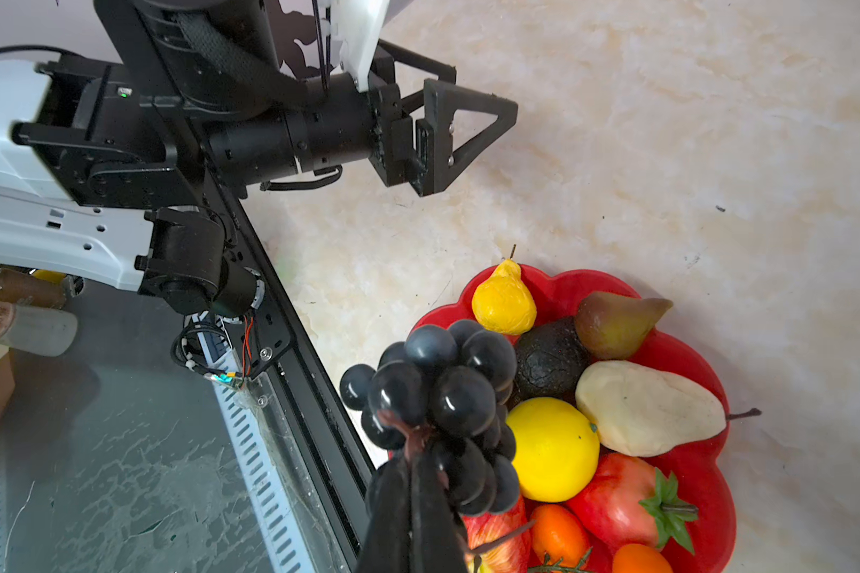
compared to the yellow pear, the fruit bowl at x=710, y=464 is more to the right in this shot.
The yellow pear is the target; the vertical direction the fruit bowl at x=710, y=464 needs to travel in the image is up.
